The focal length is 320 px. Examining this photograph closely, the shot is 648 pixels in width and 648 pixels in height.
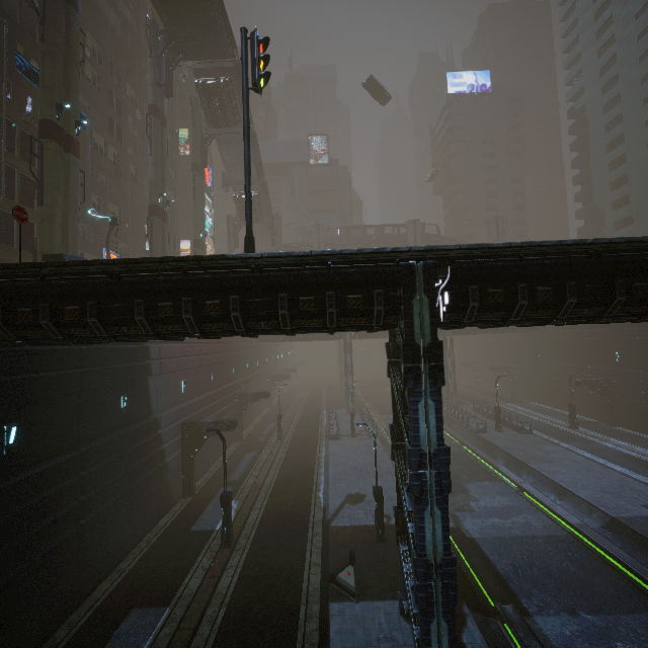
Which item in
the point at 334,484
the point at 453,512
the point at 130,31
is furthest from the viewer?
the point at 130,31

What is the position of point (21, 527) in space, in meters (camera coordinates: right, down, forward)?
(-9.57, 6.43, 10.26)

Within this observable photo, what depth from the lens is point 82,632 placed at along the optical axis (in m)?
11.4

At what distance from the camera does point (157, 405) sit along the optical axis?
1900 centimetres

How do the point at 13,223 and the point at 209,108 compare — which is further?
the point at 209,108

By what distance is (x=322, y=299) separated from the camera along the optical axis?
9.10 meters

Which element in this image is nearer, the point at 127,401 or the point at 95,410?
the point at 95,410

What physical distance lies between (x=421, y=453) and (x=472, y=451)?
24735mm

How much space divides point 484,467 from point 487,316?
2309cm

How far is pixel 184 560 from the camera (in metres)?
15.0

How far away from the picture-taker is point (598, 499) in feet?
62.2

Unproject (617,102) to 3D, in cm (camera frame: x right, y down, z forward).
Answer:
(4331, -3269, 4788)

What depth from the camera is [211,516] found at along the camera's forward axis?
61.5 ft

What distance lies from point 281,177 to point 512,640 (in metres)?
78.7

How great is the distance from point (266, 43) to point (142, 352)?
15486mm

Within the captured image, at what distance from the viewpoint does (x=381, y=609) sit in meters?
11.8

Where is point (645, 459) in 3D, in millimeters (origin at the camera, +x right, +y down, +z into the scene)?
(24417, 10267, 24609)

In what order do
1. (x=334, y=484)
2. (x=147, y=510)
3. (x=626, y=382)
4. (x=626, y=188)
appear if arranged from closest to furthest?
(x=147, y=510) < (x=334, y=484) < (x=626, y=382) < (x=626, y=188)

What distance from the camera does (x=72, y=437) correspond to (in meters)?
12.7

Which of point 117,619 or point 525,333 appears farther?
point 525,333

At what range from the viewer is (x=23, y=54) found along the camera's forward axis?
2186 centimetres

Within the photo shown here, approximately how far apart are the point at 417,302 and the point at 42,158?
20677mm

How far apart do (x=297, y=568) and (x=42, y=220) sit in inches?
836
